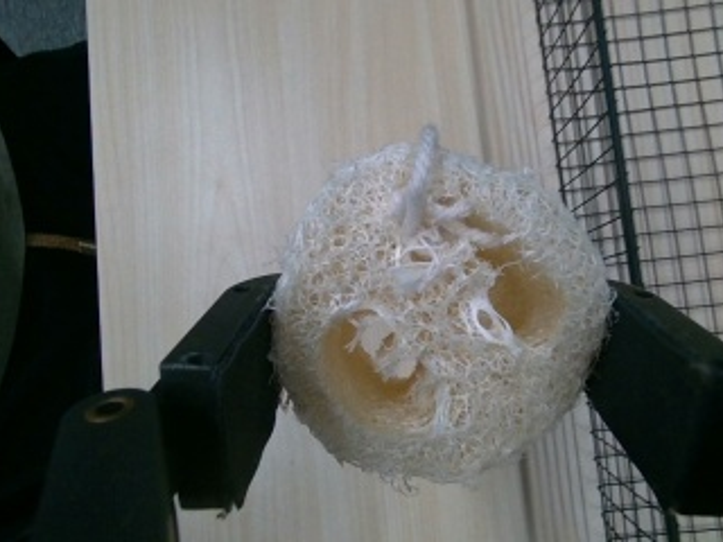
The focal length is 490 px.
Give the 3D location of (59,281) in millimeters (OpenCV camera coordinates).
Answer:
(-225, 8, 376)

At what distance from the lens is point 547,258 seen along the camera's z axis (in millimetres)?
79

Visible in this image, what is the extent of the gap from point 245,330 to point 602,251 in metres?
0.216

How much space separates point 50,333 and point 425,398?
36.9 cm

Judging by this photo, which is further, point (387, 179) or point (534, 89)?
point (534, 89)

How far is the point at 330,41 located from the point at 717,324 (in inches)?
9.71

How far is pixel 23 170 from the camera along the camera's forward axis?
1.248 ft

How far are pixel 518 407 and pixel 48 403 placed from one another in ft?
1.236

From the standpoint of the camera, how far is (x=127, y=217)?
0.269 meters

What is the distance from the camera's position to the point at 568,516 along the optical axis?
0.232 metres

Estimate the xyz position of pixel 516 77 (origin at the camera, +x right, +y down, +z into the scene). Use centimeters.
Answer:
(8.2, -10.2, 25.5)

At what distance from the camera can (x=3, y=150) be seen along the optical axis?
37.2 cm

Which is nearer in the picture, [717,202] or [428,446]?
[428,446]

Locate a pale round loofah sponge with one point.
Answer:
(439, 324)

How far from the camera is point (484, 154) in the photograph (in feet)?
0.830

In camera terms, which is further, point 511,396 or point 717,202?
point 717,202

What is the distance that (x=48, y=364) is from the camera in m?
0.360

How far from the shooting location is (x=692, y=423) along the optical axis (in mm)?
65
